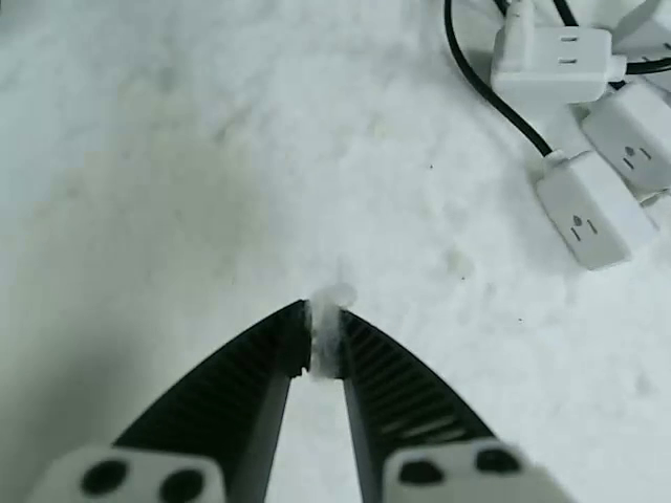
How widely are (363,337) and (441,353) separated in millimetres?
95

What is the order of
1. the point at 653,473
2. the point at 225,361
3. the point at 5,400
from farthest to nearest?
the point at 653,473
the point at 5,400
the point at 225,361

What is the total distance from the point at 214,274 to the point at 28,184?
0.084m

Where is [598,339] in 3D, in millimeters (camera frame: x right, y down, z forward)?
(115, 40, 216)

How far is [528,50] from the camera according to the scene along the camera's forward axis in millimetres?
207

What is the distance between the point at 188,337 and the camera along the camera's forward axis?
0.194 m

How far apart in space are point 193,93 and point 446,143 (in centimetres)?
11.7

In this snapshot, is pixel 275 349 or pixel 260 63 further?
pixel 260 63

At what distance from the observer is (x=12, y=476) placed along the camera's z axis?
17.8 centimetres

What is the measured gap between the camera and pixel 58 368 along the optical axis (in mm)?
186

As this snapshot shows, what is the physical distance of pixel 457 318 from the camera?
0.687 feet

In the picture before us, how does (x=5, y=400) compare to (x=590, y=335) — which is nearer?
(x=5, y=400)

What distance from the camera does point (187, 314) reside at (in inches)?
7.71

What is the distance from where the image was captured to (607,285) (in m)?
0.220

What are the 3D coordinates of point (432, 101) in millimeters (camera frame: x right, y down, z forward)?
(41, -71, 224)

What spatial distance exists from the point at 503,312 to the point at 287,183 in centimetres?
11.2

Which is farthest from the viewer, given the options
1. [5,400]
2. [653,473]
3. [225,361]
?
[653,473]

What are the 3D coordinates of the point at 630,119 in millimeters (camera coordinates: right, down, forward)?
(125, -58, 208)

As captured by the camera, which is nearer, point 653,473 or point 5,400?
point 5,400

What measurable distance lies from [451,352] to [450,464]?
136mm

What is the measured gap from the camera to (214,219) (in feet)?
0.667

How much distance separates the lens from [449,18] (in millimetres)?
227

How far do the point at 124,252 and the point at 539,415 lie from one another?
0.624ft
